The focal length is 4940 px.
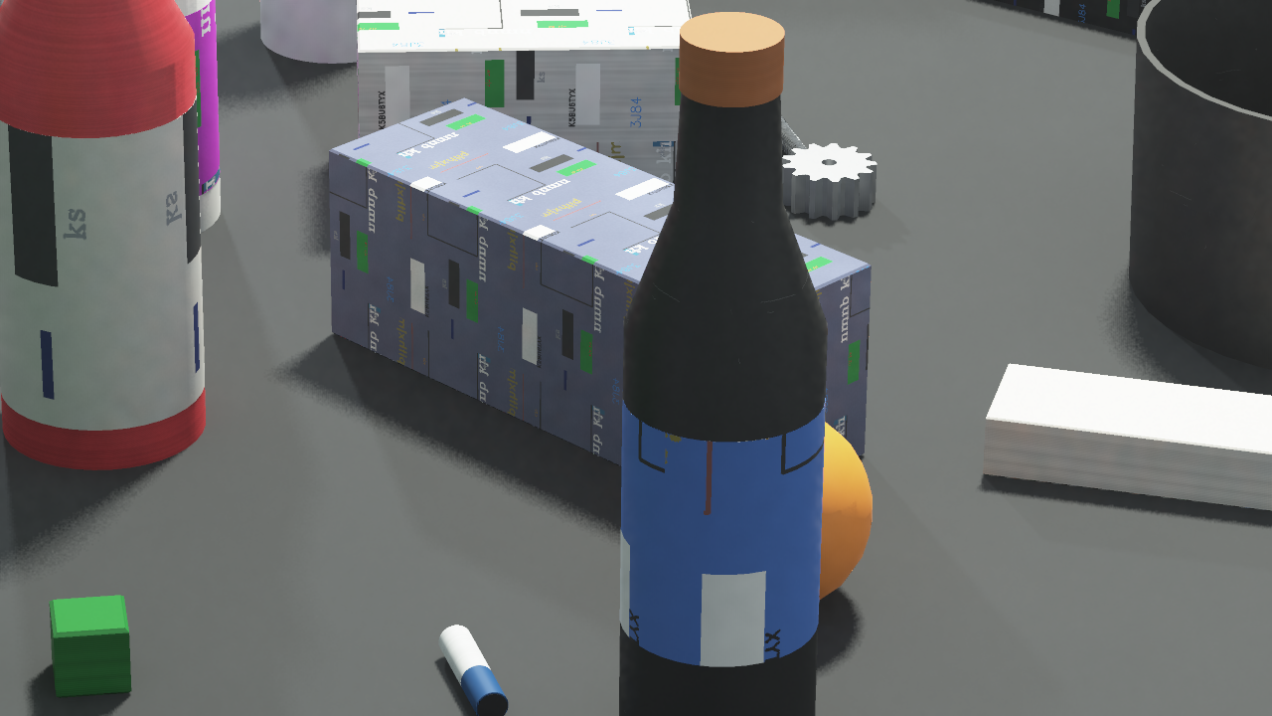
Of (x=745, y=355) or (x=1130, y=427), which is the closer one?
(x=745, y=355)

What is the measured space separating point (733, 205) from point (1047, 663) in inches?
8.63

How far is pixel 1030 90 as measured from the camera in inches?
77.09

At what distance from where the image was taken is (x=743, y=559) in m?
1.450

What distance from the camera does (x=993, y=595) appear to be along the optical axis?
5.214ft

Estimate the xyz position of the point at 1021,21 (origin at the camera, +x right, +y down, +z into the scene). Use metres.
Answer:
(0.158, -0.138, 2.023)

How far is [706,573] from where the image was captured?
4.764 feet

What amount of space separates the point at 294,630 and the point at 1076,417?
0.280 m

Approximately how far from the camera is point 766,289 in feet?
4.666

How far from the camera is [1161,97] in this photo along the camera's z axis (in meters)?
1.737

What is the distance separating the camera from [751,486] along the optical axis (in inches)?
56.69

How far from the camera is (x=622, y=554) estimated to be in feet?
4.843

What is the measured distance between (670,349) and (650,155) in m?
0.412

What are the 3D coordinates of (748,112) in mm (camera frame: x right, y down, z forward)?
(32, -70, 1404)

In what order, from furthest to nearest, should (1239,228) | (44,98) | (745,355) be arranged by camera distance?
(1239,228), (44,98), (745,355)

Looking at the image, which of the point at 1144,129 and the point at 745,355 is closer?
the point at 745,355

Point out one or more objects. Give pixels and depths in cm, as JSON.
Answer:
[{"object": "battery", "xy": [472, 671], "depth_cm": 152.1}, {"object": "bottle", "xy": [723, 410], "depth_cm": 142.8}]

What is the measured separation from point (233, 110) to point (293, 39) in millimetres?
57
